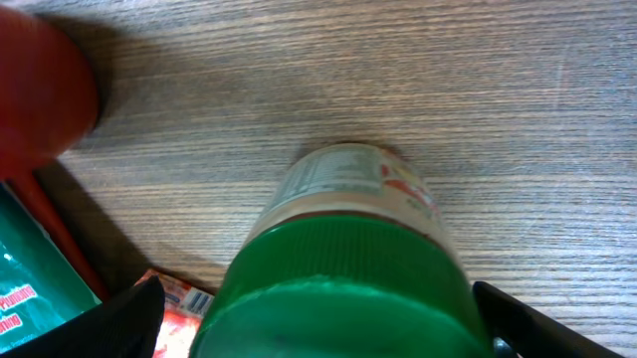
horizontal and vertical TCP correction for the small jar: Right 1 cm and up 3 cm.
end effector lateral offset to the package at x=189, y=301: Left 6 cm.
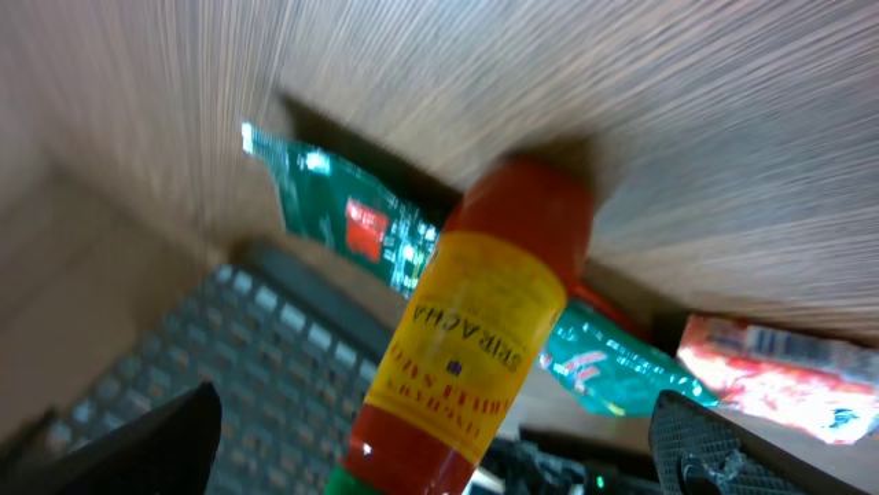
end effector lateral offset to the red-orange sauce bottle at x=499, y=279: Right 2 cm.
